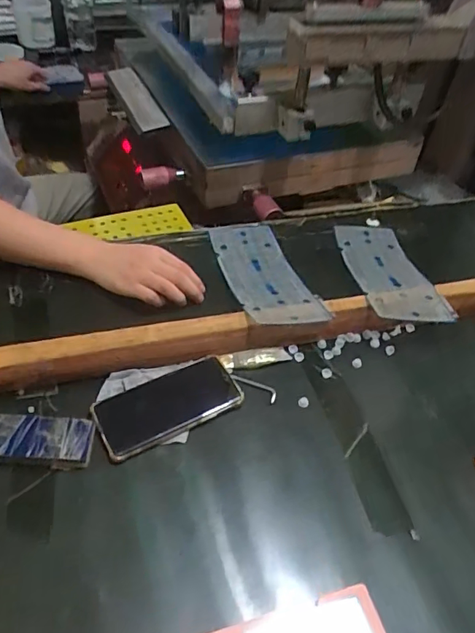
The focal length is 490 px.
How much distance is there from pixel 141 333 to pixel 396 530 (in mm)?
348

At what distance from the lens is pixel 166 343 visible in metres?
0.594

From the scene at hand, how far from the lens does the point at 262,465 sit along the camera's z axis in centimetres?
52.7

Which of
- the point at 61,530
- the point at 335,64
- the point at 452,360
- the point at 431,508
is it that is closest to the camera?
the point at 61,530

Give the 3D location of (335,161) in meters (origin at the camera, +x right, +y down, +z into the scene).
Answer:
(0.181, -0.285, 0.906)

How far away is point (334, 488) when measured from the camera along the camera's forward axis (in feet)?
1.684

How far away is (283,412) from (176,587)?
0.217 m

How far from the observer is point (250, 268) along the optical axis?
2.426ft

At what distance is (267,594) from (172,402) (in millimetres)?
213

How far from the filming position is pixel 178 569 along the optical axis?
0.443m

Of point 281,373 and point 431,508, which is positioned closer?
point 431,508

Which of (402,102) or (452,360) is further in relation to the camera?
(402,102)

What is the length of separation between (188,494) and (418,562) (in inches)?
9.19

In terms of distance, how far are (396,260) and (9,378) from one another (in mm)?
573

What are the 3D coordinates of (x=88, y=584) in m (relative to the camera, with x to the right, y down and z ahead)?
(-0.129, 0.232, 0.426)

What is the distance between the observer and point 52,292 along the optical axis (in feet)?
2.282

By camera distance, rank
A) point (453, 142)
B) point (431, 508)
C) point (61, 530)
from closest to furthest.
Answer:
point (61, 530)
point (431, 508)
point (453, 142)

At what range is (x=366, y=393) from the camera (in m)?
0.600

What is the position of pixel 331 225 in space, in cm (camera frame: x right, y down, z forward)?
(15.6, -15.1, 81.4)

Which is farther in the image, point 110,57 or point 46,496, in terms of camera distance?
point 110,57

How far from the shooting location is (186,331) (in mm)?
600

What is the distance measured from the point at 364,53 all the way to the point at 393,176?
34.8 centimetres

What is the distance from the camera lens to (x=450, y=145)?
1031 millimetres
